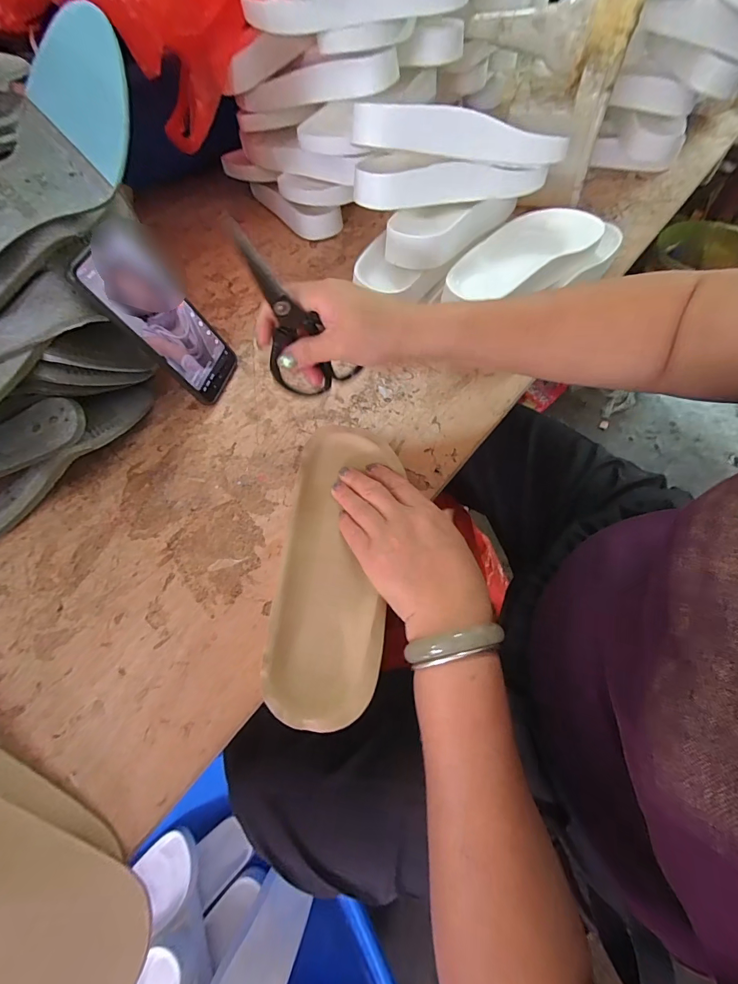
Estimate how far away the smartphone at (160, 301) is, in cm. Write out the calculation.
Edges: (90, 238), (231, 379)
True span parallel to the image plane ~ 20.0 cm
Span in the image = sqrt((231 - 90)**2 + (379 - 238)**2) = 199 px
Focal length ~ 390 px
Depth = focal length * true span / span in the image = 390 * 20.0 / 199 = 39.2 cm
